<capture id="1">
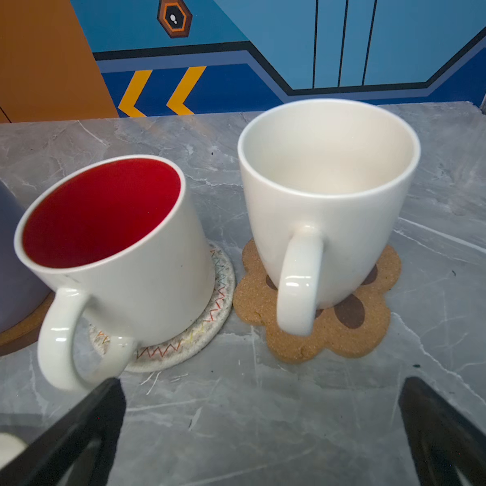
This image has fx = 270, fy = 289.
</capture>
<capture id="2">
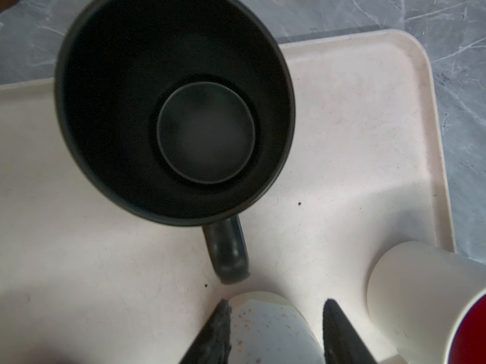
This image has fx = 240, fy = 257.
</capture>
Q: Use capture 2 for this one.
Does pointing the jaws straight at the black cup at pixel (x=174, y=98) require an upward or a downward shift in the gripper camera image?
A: Up.
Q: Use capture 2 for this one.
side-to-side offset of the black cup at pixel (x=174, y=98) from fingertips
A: 70 millimetres to the left.
